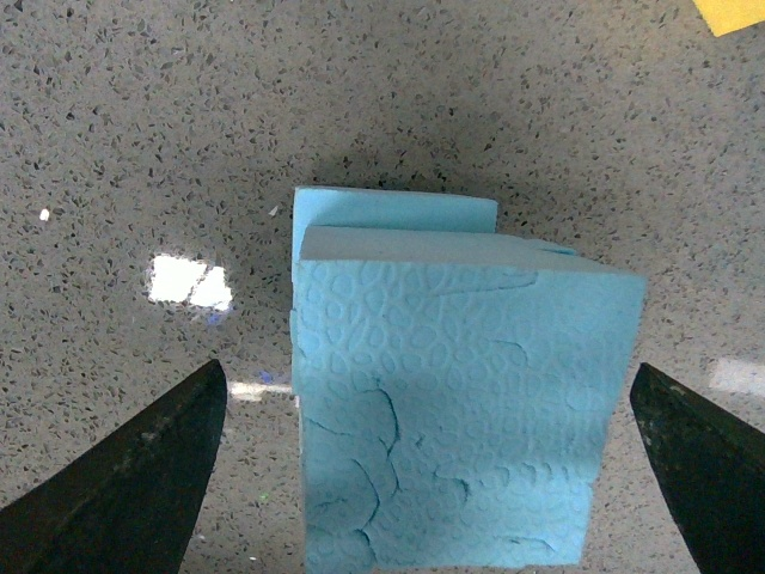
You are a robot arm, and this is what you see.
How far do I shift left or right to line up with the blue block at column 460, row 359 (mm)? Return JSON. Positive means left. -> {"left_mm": -3}
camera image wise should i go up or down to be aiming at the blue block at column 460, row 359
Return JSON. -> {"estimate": "up"}
